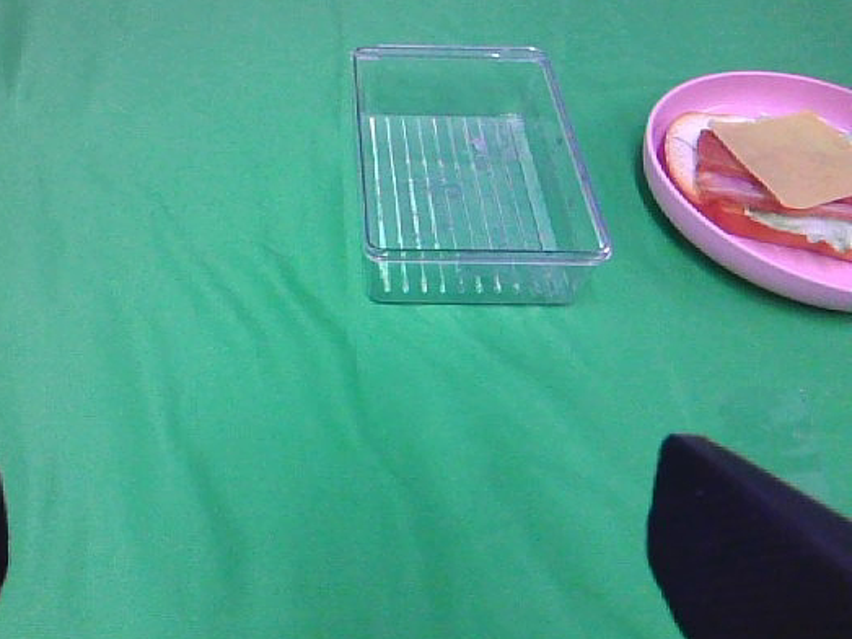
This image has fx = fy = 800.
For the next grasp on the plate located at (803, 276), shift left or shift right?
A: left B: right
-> B
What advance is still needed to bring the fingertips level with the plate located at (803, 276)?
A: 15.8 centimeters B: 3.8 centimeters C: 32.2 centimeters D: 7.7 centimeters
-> C
